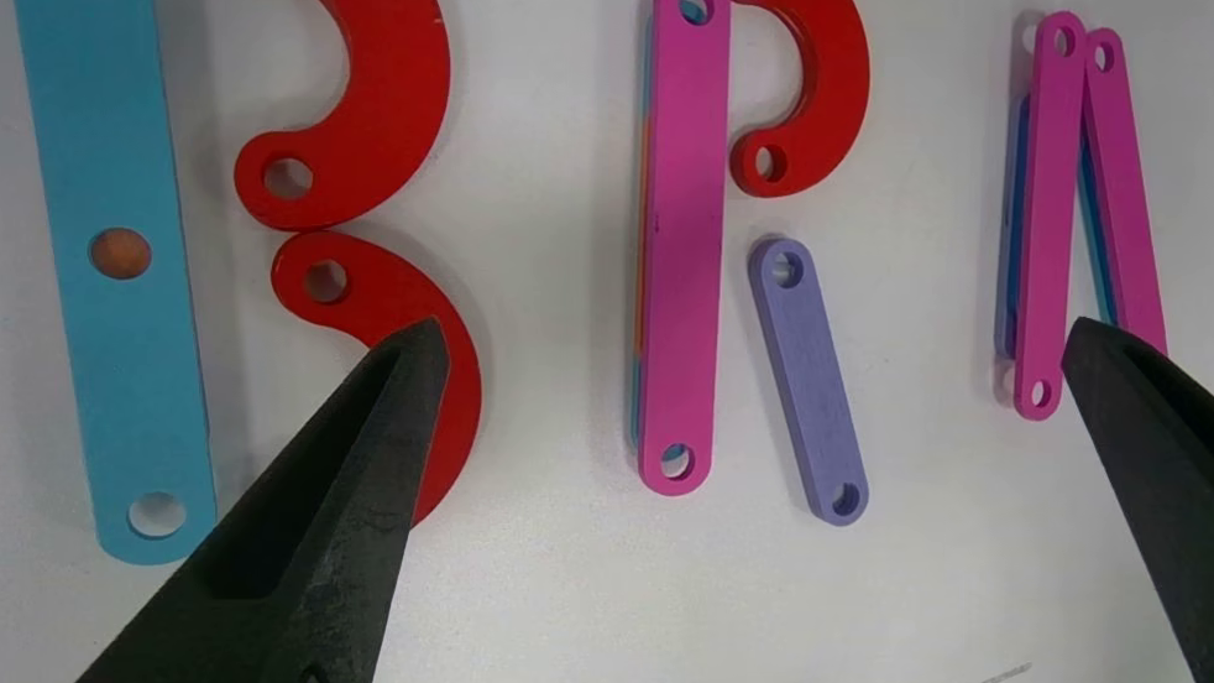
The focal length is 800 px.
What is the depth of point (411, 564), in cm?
18.9
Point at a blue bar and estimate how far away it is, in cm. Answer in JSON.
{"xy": [108, 249], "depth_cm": 14.8}
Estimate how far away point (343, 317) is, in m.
0.169
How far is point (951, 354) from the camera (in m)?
0.260
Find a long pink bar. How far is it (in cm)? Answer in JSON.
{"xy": [683, 223], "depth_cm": 20.0}
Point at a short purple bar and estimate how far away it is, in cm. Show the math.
Location: (810, 376)
Edges: (772, 235), (846, 525)
Size in pixels = √((846 - 772)² + (525 - 235)²) = 299 px
Real size ≈ 8.8 cm
Depth = focal length × real size / size in pixels = 800 × 8.8 / 299 = 23.5 cm
